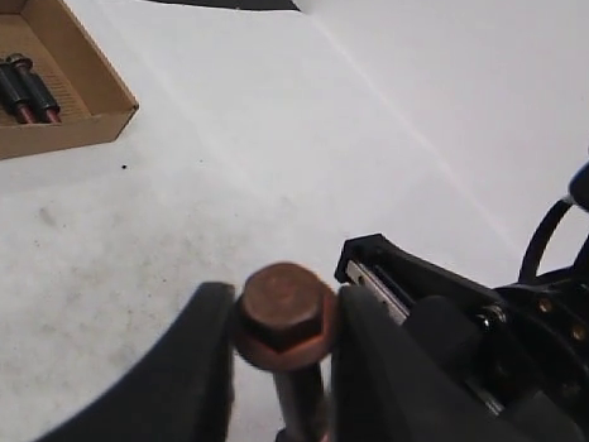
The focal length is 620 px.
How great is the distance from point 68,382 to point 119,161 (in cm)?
18.7

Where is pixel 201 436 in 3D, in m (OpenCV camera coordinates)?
(-0.013, 0.029, 0.088)

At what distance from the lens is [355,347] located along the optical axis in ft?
0.32

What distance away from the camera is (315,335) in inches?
4.11

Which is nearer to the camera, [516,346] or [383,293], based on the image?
[516,346]

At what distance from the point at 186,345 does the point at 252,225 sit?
0.43 m

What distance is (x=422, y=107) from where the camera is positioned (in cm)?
81.9

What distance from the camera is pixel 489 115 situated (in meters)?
0.77

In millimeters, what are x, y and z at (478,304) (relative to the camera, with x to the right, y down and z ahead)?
(62, 28, 217)

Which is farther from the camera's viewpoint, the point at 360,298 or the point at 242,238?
the point at 242,238

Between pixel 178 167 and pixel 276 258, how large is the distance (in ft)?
0.36

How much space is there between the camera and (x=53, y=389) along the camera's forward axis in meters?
0.34

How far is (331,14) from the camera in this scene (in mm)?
863

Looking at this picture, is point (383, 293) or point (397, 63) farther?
point (397, 63)

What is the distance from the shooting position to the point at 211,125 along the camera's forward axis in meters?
0.58

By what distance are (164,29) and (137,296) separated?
13.59 inches

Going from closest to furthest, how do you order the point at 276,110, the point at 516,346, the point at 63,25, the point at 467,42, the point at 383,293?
1. the point at 516,346
2. the point at 383,293
3. the point at 63,25
4. the point at 276,110
5. the point at 467,42

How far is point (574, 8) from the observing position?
0.68 m

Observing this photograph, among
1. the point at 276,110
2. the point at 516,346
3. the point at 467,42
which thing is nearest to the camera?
the point at 516,346

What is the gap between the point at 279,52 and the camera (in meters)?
0.77

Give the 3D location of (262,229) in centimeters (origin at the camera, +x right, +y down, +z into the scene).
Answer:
(-2.7, 0.7, 52.5)

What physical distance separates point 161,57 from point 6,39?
154 mm

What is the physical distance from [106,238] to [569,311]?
0.31 m
